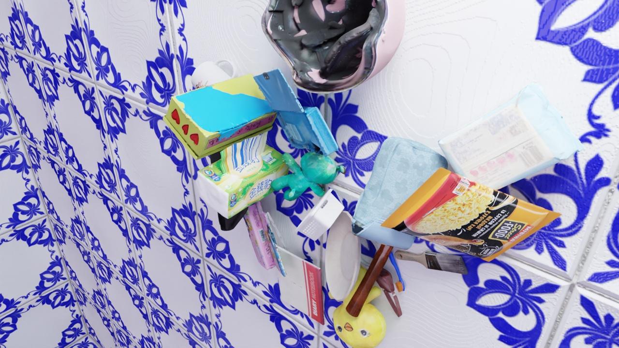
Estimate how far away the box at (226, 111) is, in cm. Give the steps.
Edge pixels: (172, 131), (262, 93)
Real span parallel to the image plane ≈ 20.8 cm
Span in pixels = √((262 - 172)² + (131 - 93)²) = 98 px
Focal length ≈ 440 px
Distance = focal length × real span / span in pixels = 440 × 20.8 / 98 = 93.4 cm
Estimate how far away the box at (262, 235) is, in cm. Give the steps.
Edge pixels: (257, 202), (283, 276)
Real span parallel to the image plane ≈ 20.1 cm
Span in pixels = √((283 - 257)² + (276 - 202)²) = 78 px
Distance = focal length × real span / span in pixels = 440 × 20.1 / 78 = 113.4 cm
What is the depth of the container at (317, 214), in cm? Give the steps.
Edge pixels: (334, 191), (298, 232)
Real span parallel to the image plane ≈ 11.9 cm
Span in pixels = √((334 - 298)² + (232 - 191)²) = 55 px
Distance = focal length × real span / span in pixels = 440 × 11.9 / 55 = 95.2 cm
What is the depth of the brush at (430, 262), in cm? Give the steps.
Edge pixels: (394, 254), (466, 266)
Real span parallel to the image plane ≈ 14.1 cm
Span in pixels = √((466 - 394)² + (266 - 254)²) = 73 px
Distance = focal length × real span / span in pixels = 440 × 14.1 / 73 = 85.0 cm
